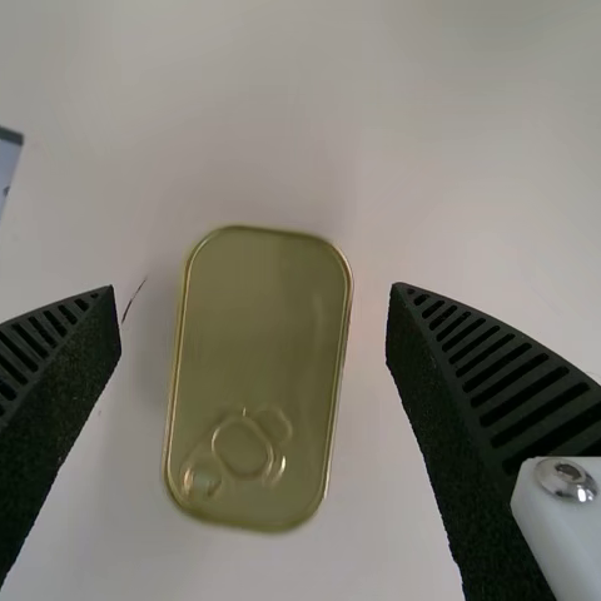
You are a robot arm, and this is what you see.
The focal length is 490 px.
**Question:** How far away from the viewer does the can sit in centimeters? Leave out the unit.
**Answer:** 20.5

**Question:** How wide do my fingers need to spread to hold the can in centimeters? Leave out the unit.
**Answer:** 7.1

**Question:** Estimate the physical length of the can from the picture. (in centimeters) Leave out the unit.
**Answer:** 12.7

